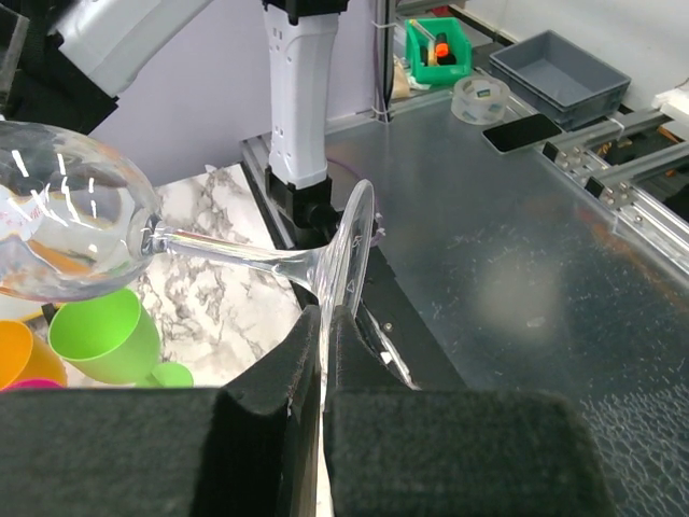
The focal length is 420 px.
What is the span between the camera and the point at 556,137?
78.3cm

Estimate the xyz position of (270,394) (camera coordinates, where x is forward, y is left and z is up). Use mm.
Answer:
(74, 14, -23)

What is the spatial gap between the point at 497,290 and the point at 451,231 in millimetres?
126

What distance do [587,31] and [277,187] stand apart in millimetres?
2471

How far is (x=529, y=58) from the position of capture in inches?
96.47

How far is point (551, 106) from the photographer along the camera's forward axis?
7.081ft

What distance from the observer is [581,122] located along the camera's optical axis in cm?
219.5

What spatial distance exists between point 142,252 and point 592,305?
595 mm

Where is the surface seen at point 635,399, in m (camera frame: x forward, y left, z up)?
(0.497, -0.343, -0.161)

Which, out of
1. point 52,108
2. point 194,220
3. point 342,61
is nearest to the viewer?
point 52,108

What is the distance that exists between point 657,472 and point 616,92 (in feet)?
7.414

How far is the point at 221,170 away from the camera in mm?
791

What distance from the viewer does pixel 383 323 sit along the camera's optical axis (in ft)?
1.869

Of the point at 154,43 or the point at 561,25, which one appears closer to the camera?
the point at 154,43

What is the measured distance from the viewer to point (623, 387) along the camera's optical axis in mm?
506

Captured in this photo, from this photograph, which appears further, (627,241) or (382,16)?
(382,16)

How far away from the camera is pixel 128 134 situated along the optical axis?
732mm

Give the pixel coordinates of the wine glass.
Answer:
[231, 254]
